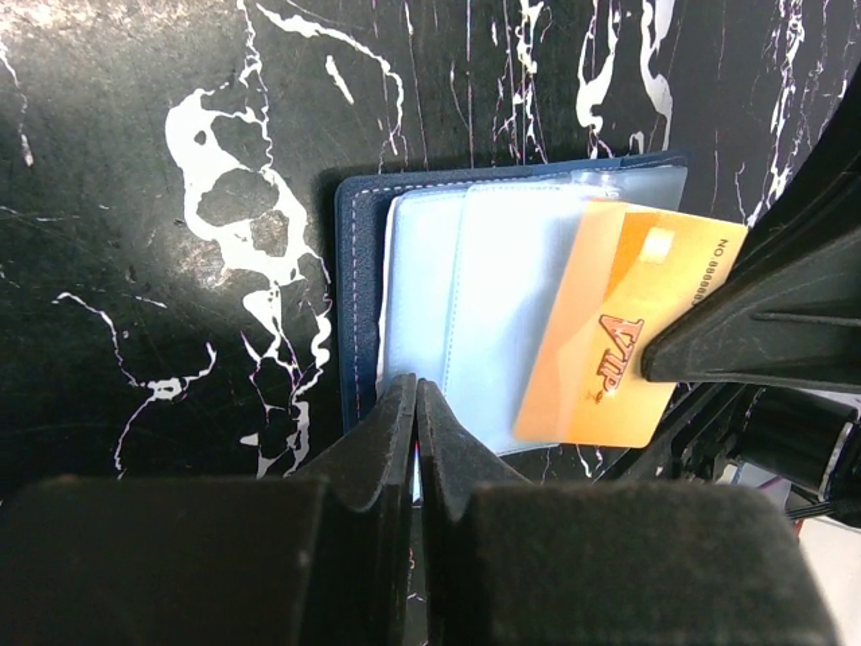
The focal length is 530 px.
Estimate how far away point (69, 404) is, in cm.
10.1
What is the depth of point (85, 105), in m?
0.090
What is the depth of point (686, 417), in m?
0.327
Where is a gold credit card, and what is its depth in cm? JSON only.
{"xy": [643, 263], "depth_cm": 16.1}
